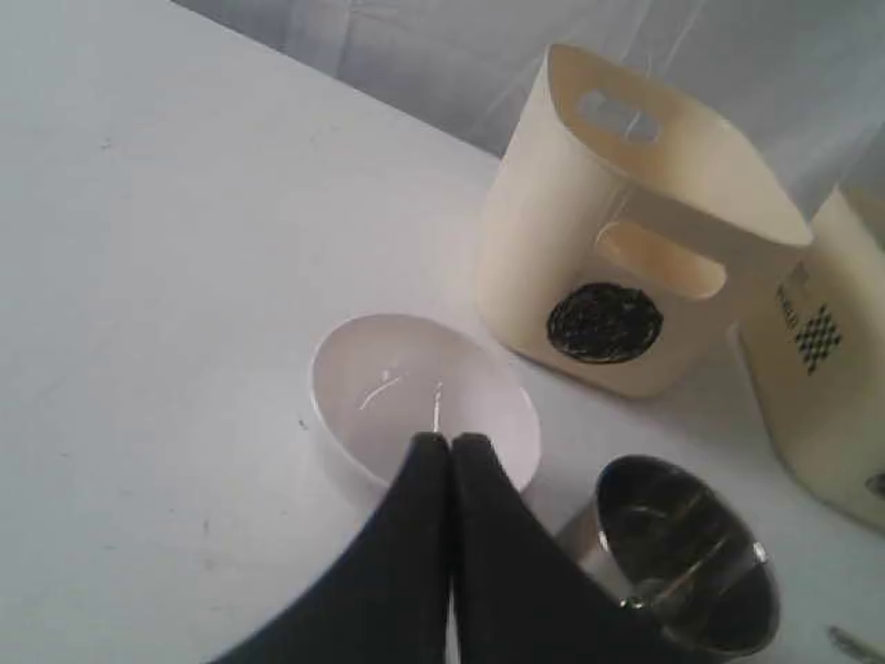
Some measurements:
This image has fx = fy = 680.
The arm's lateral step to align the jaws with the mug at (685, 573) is 9.9 cm to the right.
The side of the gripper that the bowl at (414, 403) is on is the left.
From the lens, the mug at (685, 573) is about 28.3 cm away.
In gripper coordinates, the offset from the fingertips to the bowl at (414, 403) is 1.6 cm to the left, 10.6 cm down and 22.0 cm forward.
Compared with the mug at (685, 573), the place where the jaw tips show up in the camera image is higher.
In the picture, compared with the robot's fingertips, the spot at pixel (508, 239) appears higher.
